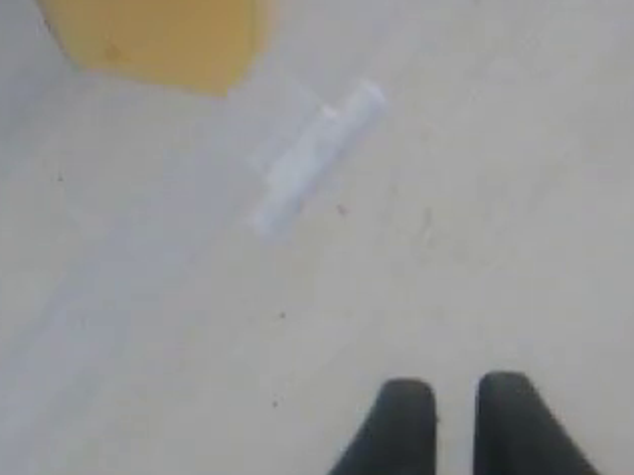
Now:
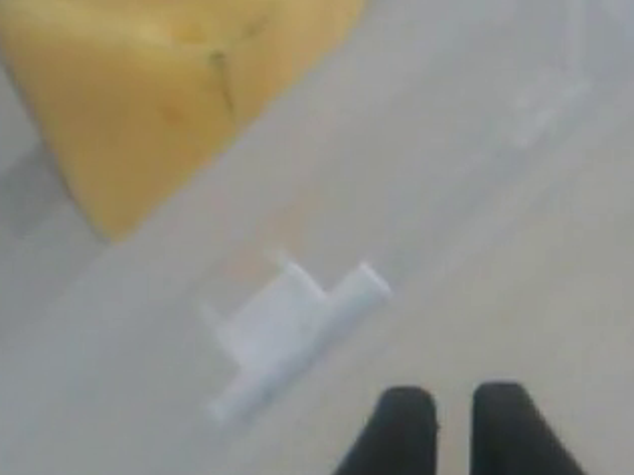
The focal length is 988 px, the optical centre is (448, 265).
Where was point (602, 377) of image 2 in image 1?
[406, 73]
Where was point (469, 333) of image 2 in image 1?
[278, 41]
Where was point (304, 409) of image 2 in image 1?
[122, 127]
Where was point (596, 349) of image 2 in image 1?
[400, 47]
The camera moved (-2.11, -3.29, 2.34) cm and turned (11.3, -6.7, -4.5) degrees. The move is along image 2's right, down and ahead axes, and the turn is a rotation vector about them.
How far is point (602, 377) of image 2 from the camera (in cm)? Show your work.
In image 1: (406, 73)
Lens distortion: small
With the camera's turn undone = (406, 73) rotated by (-11.3, 6.7, 4.5) degrees = (529, 272)
Parallax in y = 272 - 377 = -105 px
Pixels from centre = 272 - 265 = 7 px
Depth = (focal length × move down - pixels from centre × move ahead) / parallax = (988 × (-3.29) - 7 × 2.34) / (-105) = (-3250.52 - 16.38) / (-105) = -3266.9 / (-105) = 31.1 cm
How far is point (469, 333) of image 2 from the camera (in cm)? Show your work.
In image 1: (278, 41)
Lens distortion: small
With the camera's turn undone = (278, 41) rotated by (-11.3, 6.7, 4.5) degrees = (408, 233)
Parallax in y = 233 - 333 = -100 px
Pixels from centre = 233 - 265 = -32 px
Depth = (focal length × move down - pixels from centre × move ahead) / parallax = (988 × (-3.29) - (-32) × 2.34) / (-100) = (-3250.52 - (-74.88)) / (-100) = -3175.64 / (-100) = 31.8 cm
